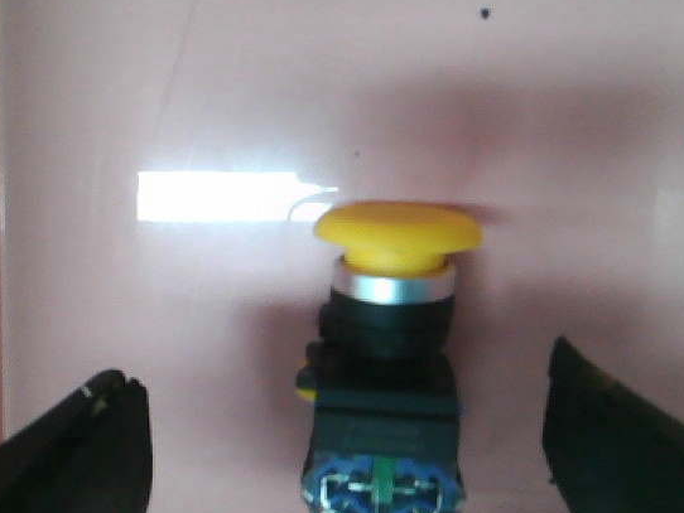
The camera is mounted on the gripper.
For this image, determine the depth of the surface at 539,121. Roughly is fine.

163 mm.

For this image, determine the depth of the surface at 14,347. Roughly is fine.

175 mm.

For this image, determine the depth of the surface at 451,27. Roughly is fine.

161 mm.

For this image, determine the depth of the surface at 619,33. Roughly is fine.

160 mm.

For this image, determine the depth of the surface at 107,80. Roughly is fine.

164 mm.

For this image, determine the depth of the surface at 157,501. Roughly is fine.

181 mm.

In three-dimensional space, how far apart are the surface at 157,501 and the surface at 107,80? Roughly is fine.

119 mm.

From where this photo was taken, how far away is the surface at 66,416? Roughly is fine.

94 mm.

